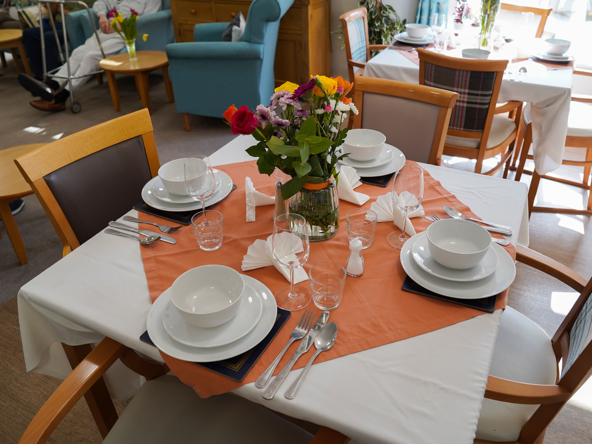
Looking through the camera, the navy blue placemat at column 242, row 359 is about 3.5 ft away.
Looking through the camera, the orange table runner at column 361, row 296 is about 4.0 ft away.
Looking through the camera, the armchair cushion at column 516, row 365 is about 4.5 ft away.
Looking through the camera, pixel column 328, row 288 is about 3.9 ft away.
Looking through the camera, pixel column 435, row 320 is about 3.8 ft away.
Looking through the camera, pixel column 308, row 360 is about 3.5 ft away.
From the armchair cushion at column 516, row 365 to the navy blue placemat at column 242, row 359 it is 2.4 ft.
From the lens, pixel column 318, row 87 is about 4.0 ft away.
